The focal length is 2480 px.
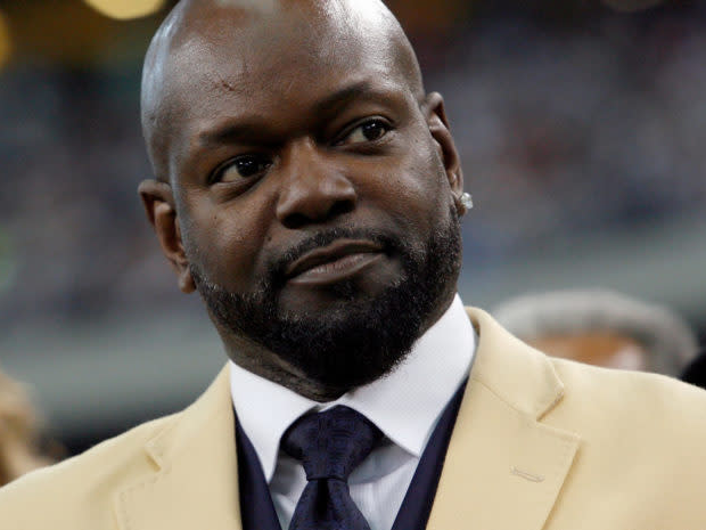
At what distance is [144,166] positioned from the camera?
14.7m

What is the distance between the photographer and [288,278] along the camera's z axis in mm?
3788

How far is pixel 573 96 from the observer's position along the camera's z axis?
533 inches

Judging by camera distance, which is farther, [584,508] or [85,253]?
[85,253]

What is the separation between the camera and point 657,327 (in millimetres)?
7741

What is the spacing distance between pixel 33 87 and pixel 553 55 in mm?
3250

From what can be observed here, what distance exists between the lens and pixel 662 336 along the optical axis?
25.3 feet

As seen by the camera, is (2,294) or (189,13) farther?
(2,294)

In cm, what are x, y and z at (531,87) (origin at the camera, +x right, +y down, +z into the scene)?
(99, -99, 1381)

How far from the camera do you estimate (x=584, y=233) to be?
12993 mm

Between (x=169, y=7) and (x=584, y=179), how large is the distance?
277 cm

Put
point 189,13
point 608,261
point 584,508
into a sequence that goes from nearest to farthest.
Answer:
point 584,508, point 189,13, point 608,261

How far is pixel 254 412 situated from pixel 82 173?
35.2 feet

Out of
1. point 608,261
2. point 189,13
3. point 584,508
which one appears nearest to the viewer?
point 584,508

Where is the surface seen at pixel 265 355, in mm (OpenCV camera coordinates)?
(-143, 147, 4071)

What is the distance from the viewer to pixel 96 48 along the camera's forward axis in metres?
15.0

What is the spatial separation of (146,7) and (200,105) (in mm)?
10699

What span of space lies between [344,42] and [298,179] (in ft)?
0.99

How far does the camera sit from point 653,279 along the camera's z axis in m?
12.7

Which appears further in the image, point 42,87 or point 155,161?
point 42,87

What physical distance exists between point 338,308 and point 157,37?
82 centimetres

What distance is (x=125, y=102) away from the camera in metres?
14.9

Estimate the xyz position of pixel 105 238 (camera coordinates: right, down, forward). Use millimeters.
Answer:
(-1442, -153, 14469)
